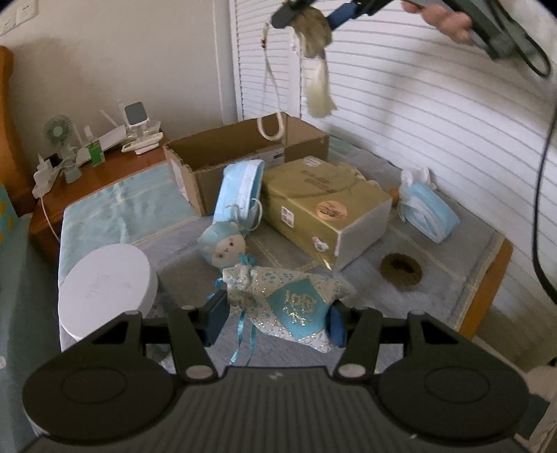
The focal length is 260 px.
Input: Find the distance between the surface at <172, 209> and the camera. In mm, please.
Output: About 357 millimeters from the camera.
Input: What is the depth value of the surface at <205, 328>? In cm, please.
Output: Close to 9.7 centimeters.
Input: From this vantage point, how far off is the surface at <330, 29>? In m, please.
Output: Approximately 0.211 meters.
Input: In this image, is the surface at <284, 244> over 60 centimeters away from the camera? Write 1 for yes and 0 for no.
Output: 0
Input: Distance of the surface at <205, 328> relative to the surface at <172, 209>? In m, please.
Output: I get 0.296 meters.
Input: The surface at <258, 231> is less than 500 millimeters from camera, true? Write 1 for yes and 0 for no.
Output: 1
